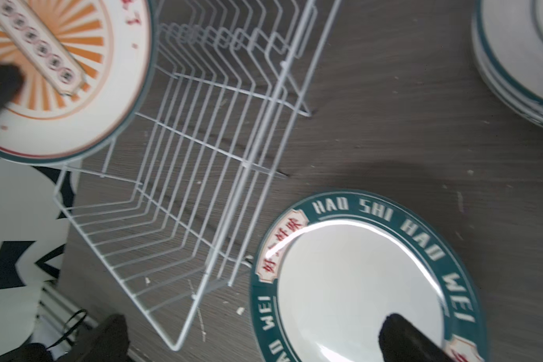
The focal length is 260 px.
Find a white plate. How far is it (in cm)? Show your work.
Location: (355, 262)
Endpoints: (255, 331), (463, 268)
Size in pixels = √((463 - 255)² + (331 - 268)²) = 217 px
Physical size ≈ 17.7 cm
Depth = focal length · physical size / size in pixels = 260 · 17.7 / 217 = 21.2 cm
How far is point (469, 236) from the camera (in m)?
0.216
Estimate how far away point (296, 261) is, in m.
0.254
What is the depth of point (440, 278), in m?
0.183
